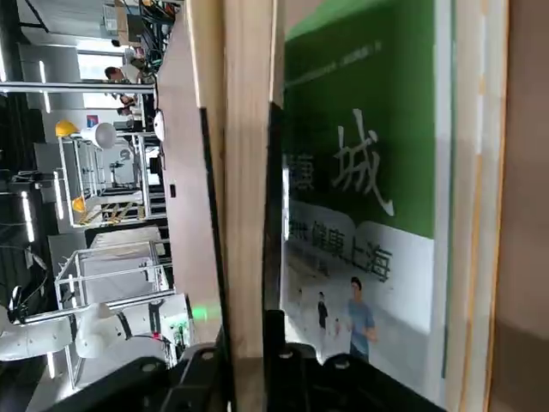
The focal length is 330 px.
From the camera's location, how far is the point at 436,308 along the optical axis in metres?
0.134

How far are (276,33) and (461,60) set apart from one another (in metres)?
0.075

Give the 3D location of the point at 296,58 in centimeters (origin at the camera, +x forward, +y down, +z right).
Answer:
(21.3, -9.6, 1.3)

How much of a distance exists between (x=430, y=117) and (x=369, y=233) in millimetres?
64

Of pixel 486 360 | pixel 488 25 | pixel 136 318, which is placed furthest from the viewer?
pixel 136 318

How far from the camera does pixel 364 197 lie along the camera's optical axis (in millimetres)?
165

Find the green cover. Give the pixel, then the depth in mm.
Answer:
[377,164], 152 mm

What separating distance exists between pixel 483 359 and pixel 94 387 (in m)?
0.159

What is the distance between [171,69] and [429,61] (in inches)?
46.15

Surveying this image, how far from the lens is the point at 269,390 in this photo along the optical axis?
0.085 metres

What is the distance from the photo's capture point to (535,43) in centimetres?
12.4

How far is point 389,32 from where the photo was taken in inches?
5.32

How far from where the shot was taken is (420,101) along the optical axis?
0.125m

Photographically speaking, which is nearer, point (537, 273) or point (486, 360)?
point (537, 273)

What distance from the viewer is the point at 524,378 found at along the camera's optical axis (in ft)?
0.458

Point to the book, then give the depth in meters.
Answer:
(247, 189), 0.092 meters

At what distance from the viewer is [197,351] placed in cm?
11.3

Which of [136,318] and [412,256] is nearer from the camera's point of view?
[412,256]

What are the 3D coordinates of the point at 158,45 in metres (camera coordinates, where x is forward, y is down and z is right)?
(1.318, -0.649, -0.469)
